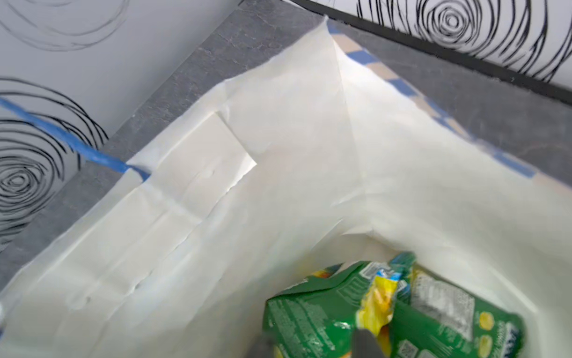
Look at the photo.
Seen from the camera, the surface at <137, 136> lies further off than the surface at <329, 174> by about 12.3 inches.
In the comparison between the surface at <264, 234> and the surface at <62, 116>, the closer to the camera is the surface at <264, 234>.
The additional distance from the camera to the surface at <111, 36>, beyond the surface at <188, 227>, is 15.1 inches.
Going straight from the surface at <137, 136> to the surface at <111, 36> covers 6.7 inches.
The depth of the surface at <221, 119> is 6.0 inches.
